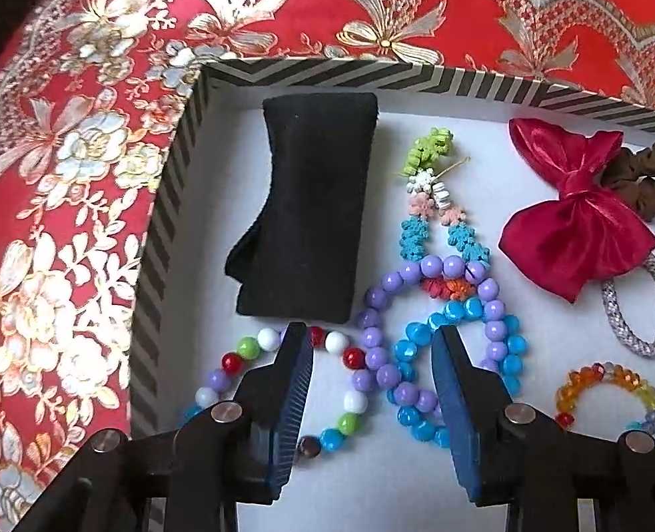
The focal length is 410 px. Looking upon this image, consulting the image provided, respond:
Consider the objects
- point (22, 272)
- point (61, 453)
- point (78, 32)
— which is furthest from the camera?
point (78, 32)

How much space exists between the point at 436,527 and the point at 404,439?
44mm

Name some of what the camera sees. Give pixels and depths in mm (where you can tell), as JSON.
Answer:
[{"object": "striped tray", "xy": [309, 75], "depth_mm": 186}, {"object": "tangled purple bracelet", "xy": [376, 345]}]

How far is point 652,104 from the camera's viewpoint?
23.1 cm

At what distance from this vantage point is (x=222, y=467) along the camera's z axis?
0.225 feet

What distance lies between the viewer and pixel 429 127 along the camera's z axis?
207mm

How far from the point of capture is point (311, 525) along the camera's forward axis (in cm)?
14.4

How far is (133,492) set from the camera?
0.07m

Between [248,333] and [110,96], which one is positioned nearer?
[248,333]

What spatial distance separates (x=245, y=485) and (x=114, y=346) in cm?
12.8

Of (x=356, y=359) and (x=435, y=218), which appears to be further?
(x=435, y=218)

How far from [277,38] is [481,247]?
0.590 feet

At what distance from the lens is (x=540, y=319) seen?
173 millimetres

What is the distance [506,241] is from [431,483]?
11.0 centimetres

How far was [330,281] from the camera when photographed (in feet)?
0.51

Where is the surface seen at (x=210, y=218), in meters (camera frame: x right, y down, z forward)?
(-0.054, -0.021, 0.183)

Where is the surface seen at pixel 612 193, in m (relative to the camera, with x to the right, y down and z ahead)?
(0.141, -0.035, 0.166)

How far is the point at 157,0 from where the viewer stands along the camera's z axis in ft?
0.77
